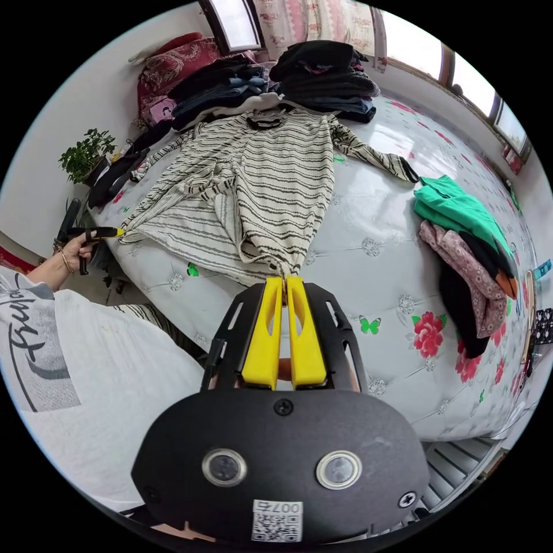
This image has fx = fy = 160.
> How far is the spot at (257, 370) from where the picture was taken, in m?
About 0.061 metres.
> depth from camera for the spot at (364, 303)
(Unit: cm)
About 21.1 centimetres.
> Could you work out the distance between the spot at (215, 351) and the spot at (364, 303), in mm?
About 210 millimetres.
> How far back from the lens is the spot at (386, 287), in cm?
About 21.4 centimetres.
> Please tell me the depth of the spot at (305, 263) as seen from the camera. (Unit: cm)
About 23.6 centimetres.
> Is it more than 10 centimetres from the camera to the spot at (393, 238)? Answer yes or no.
Yes.
